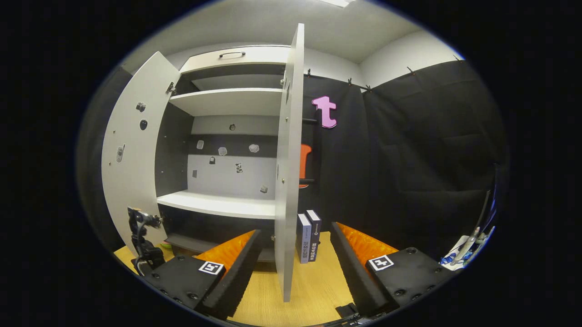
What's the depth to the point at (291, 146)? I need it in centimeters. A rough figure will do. Approx. 17 centimeters
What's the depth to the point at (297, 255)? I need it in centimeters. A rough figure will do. Approx. 62 centimeters
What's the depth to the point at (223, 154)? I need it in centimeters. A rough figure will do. Approx. 68 centimeters
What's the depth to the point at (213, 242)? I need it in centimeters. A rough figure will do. Approx. 50 centimeters
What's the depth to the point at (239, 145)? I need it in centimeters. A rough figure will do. Approx. 69 centimeters
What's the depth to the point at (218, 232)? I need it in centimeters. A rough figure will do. Approx. 59 centimeters
